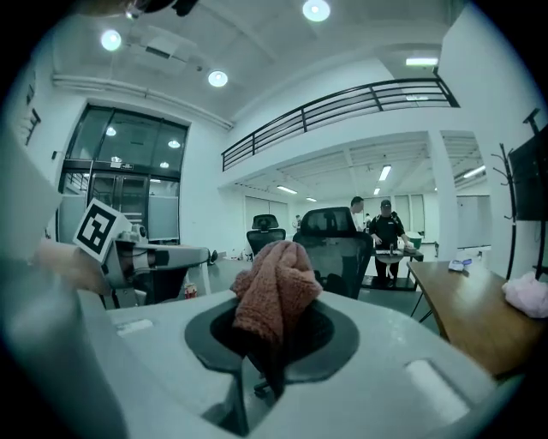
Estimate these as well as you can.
chair in frame = yep
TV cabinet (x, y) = TV cabinet not visible
